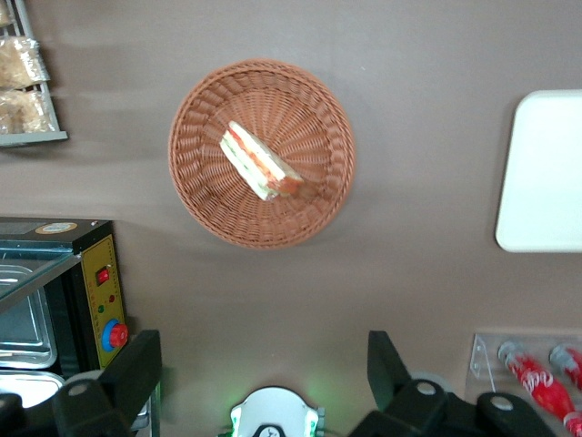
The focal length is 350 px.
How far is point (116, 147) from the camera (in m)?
0.609
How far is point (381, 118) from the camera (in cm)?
57.5
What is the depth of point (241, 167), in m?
0.530
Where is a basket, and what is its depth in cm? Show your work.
Position in the image: (195, 196)
Endpoints: (261, 59), (261, 248)
Apparent size = 248 − 59 = 189 px
Real size ≈ 29.1 cm
Distance = focal length × real size / apparent size = 350 × 29.1 / 189 = 53.9 cm
